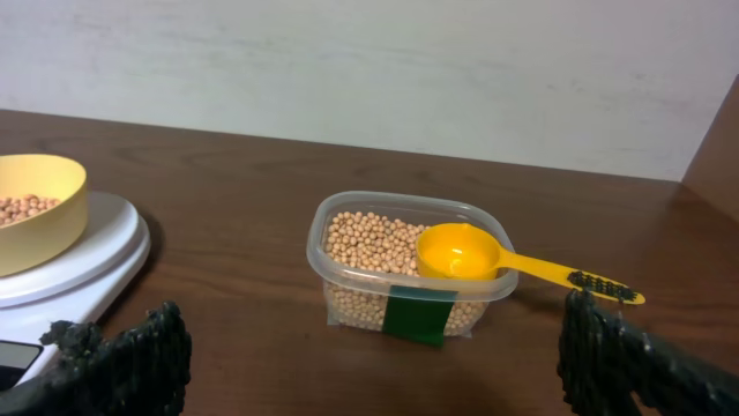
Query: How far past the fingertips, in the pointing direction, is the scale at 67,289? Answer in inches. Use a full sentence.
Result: To be level with the scale at 67,289, the gripper must still advance 5.7 inches.
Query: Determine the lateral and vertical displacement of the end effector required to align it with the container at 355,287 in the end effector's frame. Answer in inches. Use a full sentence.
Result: The sideways and vertical offset from the gripper's axis to the container at 355,287 is 0.3 inches to the left and 3.3 inches down.
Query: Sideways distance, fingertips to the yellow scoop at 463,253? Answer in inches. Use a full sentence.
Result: Lining my fingers up with the yellow scoop at 463,253 takes a sideways move of 3.1 inches to the right.
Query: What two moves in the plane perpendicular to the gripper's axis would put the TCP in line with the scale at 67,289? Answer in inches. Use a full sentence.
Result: The alignment correction needed for the scale at 67,289 in the tool frame is 8.5 inches to the left and 3.7 inches down.
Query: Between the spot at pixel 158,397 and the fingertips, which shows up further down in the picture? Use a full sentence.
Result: The spot at pixel 158,397 is further down in the picture.
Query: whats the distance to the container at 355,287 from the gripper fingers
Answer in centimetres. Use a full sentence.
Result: Right now, the container at 355,287 is 16.0 centimetres from the gripper tips.
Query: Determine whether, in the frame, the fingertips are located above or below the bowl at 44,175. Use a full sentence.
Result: In the frame, the fingertips are below the bowl at 44,175.
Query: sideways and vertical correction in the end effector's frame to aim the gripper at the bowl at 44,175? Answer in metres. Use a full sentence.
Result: The in-plane displacement from the gripper axis to the bowl at 44,175 amounts to 0.275 metres to the left and 0.036 metres down.
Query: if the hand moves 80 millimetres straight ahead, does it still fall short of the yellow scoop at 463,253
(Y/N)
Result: Y
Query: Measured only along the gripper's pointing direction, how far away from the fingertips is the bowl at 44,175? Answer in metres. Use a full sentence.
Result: To be level with the bowl at 44,175, the gripper must still advance 0.224 metres.
